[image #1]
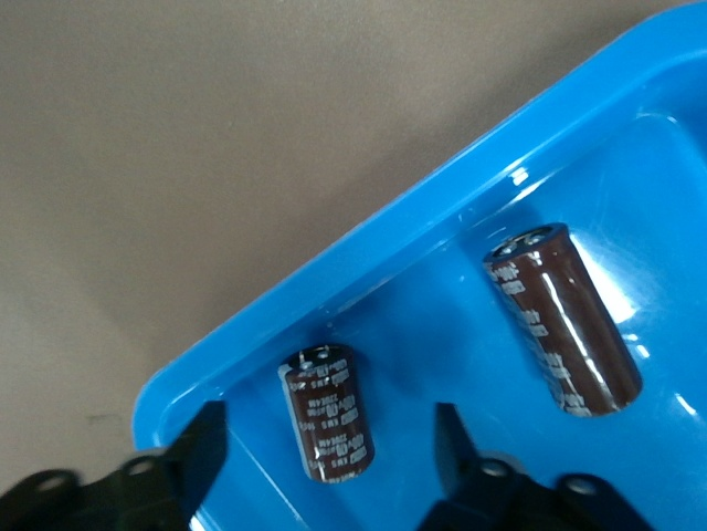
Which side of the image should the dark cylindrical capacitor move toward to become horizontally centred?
left
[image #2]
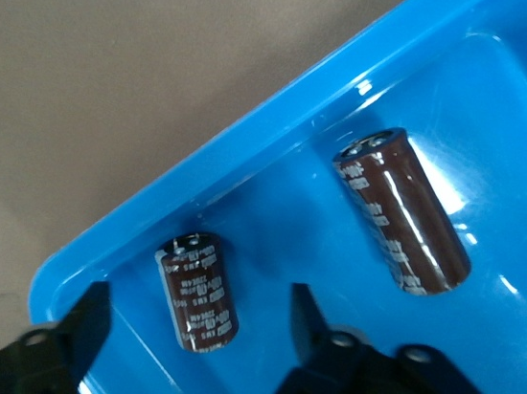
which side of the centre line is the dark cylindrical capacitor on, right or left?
right
